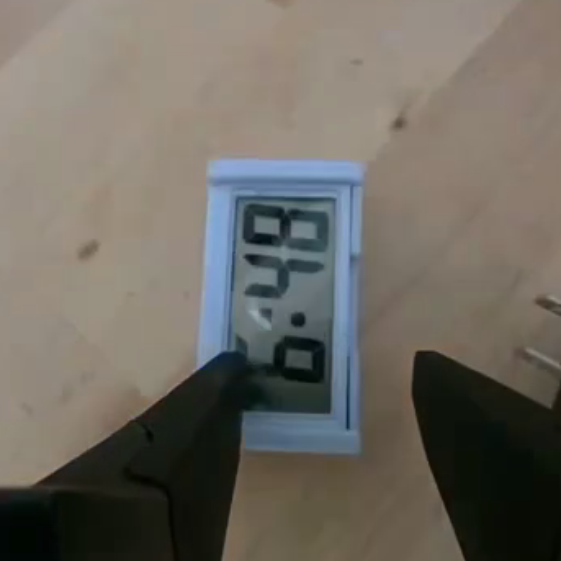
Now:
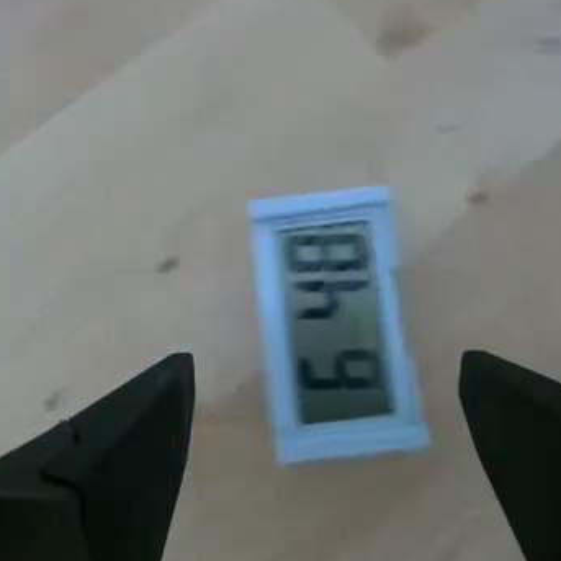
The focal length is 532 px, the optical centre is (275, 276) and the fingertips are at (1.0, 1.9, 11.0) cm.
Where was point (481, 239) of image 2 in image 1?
[409, 166]
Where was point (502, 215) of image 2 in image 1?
[424, 137]
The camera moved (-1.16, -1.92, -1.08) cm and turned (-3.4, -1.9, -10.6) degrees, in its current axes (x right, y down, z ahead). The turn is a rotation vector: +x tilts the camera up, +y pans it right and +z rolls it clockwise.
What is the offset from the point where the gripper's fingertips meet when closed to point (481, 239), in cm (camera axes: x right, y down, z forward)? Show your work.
In image 1: (409, 166)
Lens distortion: small
Corrected for the turn = (409, 166) rotated by (3.4, 1.9, 10.6) degrees = (451, 161)
Disparity in y = 161 - 239 = -78 px
Pixels from centre = 161 - 276 = -115 px
Depth = (focal length × move down - pixels from centre × move ahead) / disparity = (532 × (-1.92) - (-115) × (-1.08)) / (-78) = (-1021.44 - 124.2) / (-78) = -1145.64 / (-78) = 14.7 cm
Right of the camera = (x - centre x) × depth / focal length = (481 - 275) × 14.7 / 532 = 5.7 cm
Down from the camera = (y - centre y) × depth / focal length = (239 - 276) × 14.7 / 532 = -1.0 cm
Offset = (right, down, depth) - fingertips = (5.7, -1.0, 14.7) - (1.0, 1.9, 11.0) = (4.7, -2.9, 3.7) cm
Is that point where the fingertips would close? no
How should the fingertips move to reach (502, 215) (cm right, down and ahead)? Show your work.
In image 1: (424, 137)
Lens distortion: small
Corrected for the turn = (424, 137) rotated by (3.4, 1.9, 10.6) degrees = (472, 134)
Disparity in y = 134 - 215 = -81 px
Pixels from centre = 134 - 276 = -142 px
Depth = (focal length × move down - pixels from centre × move ahead) / disparity = (532 × (-1.92) - (-142) × (-1.08)) / (-81) = (-1021.44 - 153.36) / (-81) = -1174.8 / (-81) = 14.5 cm
Right of the camera = (x - centre x) × depth / focal length = (502 - 275) × 14.5 / 532 = 6.2 cm
Down from the camera = (y - centre y) × depth / focal length = (215 - 276) × 14.5 / 532 = -1.7 cm
Offset = (right, down, depth) - fingertips = (6.2, -1.7, 14.5) - (1.0, 1.9, 11.0) = (5.2, -3.6, 3.5) cm
Is that point where the fingertips would close? no
